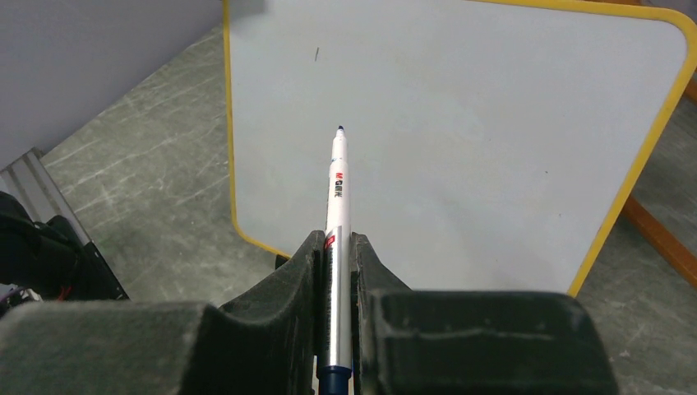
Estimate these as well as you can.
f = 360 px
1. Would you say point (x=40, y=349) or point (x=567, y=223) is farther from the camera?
Point (x=567, y=223).
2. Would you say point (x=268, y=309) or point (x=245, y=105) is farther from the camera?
Point (x=245, y=105).
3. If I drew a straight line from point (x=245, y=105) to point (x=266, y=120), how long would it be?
Around 1.2 inches.
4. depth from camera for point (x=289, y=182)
Around 13.9 inches.
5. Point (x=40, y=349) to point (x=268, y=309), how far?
Around 1.7 inches.
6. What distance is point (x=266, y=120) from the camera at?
Around 13.5 inches.
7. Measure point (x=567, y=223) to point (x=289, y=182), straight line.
Around 9.6 inches.
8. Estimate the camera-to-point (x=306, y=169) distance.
Around 13.3 inches.
